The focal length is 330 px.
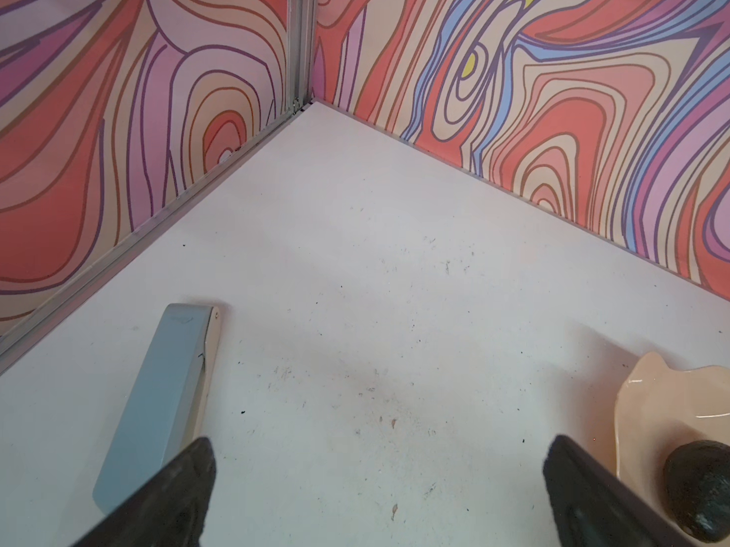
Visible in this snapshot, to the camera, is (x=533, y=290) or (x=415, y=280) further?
(x=533, y=290)

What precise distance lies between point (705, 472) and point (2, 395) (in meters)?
0.588

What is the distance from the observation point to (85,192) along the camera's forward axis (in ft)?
1.134

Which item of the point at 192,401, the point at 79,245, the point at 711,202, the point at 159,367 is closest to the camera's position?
the point at 159,367

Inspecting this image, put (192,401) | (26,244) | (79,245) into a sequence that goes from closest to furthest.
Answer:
1. (192,401)
2. (26,244)
3. (79,245)

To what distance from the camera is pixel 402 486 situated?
11.19 inches

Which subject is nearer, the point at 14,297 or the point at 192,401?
the point at 192,401

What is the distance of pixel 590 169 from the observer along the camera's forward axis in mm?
515

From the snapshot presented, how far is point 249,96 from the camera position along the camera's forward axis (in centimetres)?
51.4

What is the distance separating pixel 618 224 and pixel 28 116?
753 mm

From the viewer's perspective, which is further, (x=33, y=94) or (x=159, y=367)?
(x=33, y=94)

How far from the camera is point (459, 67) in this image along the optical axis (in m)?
0.500

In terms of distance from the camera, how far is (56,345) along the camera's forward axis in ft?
0.959

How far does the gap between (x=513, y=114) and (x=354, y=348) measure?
424 millimetres

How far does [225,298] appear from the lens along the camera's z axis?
34.6 centimetres

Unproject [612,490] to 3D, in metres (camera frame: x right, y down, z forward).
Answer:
(0.052, 0.043, 0.069)

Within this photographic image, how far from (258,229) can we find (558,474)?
378 millimetres

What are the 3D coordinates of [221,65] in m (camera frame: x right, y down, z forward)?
(-0.185, -0.253, 0.434)

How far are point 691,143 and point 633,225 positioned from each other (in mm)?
134

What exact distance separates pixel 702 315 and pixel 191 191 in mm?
773

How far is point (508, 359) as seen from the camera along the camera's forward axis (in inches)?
14.71

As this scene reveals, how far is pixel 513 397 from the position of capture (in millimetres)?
349

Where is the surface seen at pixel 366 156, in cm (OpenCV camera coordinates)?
(0.4, -17.4, 52.6)
